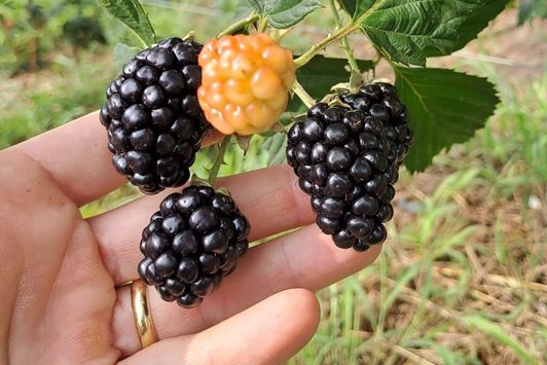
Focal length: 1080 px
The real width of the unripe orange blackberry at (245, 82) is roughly 0.024 m.
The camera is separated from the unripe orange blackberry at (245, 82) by 0.247 m.
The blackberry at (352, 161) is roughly 0.027 m across.
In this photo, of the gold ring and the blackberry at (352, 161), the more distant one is the gold ring.
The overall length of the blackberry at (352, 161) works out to 0.039 m.
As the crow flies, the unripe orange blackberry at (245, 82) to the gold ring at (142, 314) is 0.103 m.
